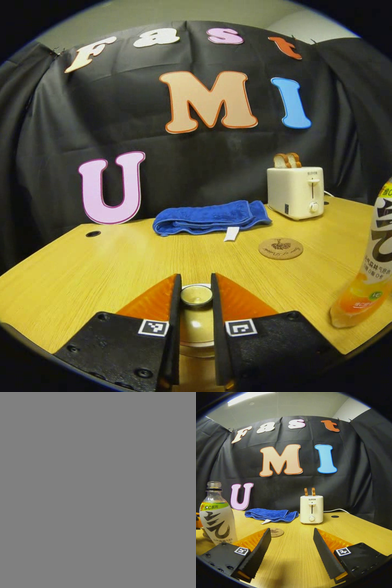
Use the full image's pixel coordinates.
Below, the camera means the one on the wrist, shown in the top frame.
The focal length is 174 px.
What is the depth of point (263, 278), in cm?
23.3
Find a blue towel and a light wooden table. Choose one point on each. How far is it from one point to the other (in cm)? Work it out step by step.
Blue towel: pixel (209, 216), depth ≈ 49.1 cm
Light wooden table: pixel (110, 266), depth ≈ 29.4 cm
Difference across the image ≈ 23.1 cm
Depth difference = 49.1 - 29.4 = 19.7 cm
Total distance = √(difference across the image² + depth difference²) = √(23.1² + 19.7²) = 30.4 cm
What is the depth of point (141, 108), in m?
0.530
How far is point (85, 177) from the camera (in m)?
0.544
